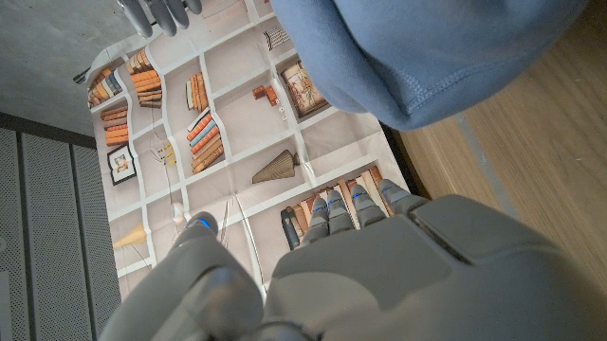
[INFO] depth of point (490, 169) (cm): 23.8
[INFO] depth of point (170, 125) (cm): 62.6
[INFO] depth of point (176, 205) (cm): 58.6
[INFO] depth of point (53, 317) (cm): 89.7
